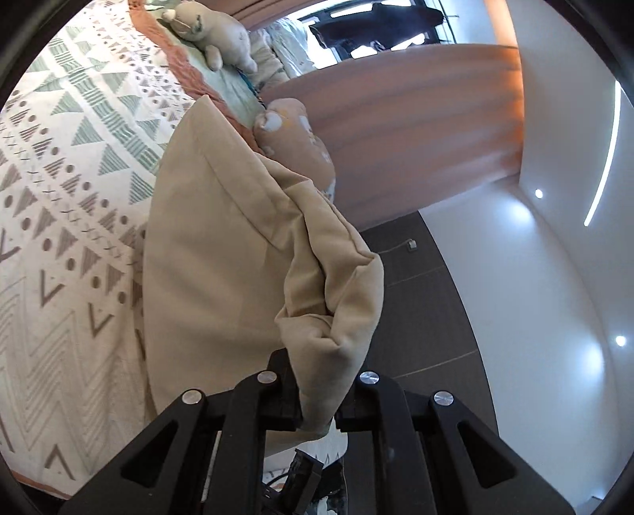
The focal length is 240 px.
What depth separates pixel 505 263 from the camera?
56.99 inches

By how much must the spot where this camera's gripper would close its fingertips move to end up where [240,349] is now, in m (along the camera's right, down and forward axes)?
(-0.043, 0.012, 0.001)

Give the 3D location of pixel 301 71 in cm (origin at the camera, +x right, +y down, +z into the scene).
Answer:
(-9.2, -128.4, 121.4)

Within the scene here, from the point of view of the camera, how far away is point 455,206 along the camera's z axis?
1824mm

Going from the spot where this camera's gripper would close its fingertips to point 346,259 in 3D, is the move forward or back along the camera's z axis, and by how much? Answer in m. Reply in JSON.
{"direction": "back", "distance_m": 0.040}

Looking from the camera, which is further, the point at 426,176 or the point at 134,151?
the point at 426,176

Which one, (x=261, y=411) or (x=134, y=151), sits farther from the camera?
(x=134, y=151)

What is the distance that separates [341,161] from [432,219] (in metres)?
0.947

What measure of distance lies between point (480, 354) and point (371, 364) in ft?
2.452

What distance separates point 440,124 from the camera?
122.7 centimetres

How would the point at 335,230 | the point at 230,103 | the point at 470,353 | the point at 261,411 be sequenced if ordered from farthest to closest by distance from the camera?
the point at 470,353 → the point at 230,103 → the point at 335,230 → the point at 261,411

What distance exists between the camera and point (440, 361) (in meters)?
1.342

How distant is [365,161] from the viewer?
1.465 meters

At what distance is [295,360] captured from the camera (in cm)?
7.7

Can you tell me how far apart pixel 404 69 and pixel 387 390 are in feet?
4.897

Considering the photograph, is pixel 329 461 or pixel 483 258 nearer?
pixel 329 461

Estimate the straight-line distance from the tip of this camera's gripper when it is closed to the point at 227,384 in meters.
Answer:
0.068

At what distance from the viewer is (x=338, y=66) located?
968 millimetres

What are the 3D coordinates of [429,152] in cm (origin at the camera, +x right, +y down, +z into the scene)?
(78.4, -80.0, 141.6)

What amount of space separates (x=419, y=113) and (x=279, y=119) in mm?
892

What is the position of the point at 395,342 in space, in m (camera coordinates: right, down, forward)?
(0.534, 0.495, 1.525)

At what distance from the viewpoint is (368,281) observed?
8.5 cm

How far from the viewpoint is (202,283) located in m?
0.140

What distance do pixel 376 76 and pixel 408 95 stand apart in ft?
0.743

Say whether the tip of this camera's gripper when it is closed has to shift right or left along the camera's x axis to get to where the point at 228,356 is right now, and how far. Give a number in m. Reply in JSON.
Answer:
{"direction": "left", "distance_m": 0.053}

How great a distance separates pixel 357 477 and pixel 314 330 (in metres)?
1.725

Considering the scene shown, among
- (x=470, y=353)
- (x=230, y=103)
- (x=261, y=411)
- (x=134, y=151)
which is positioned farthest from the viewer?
(x=470, y=353)
